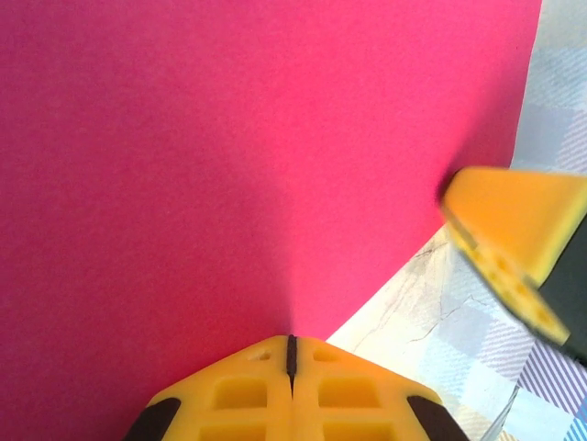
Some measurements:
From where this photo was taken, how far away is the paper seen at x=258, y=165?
6.8cm
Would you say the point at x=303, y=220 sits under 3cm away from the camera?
no
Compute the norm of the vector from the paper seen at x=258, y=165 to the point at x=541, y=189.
8.9cm
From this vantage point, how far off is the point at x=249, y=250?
7.3cm
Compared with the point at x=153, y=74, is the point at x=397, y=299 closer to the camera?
no
